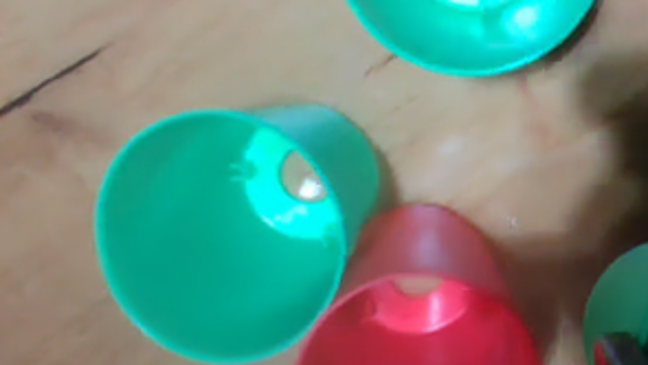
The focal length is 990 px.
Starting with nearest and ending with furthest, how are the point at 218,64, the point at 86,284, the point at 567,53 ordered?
1. the point at 567,53
2. the point at 218,64
3. the point at 86,284

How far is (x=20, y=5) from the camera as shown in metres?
0.395

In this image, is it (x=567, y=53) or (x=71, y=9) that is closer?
(x=567, y=53)

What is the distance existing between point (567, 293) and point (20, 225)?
218mm

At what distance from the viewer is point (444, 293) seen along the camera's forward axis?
39.3cm

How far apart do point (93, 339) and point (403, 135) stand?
0.153m

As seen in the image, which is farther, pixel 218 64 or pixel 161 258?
pixel 218 64

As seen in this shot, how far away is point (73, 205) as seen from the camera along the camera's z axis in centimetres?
41.2

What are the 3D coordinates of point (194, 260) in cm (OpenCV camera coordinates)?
(-4.4, 2.6, 35.3)

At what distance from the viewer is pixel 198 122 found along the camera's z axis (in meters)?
0.314

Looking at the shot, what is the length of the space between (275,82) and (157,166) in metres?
0.068

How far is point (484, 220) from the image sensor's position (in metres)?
0.383

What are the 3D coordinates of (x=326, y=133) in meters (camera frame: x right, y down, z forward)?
(0.001, -0.016, 0.334)

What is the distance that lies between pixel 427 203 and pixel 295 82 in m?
0.069

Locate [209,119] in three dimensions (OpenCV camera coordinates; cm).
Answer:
(-3.5, -1.9, 31.2)

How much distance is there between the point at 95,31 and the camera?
392mm

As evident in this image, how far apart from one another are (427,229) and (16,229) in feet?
0.573

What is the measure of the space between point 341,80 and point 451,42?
6.9cm

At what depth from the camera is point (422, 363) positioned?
1.247 feet

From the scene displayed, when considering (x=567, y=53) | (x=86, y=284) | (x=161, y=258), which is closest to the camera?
(x=161, y=258)

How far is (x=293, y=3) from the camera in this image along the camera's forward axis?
0.375 m

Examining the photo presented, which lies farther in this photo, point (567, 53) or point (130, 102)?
point (130, 102)

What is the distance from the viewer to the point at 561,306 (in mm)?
386
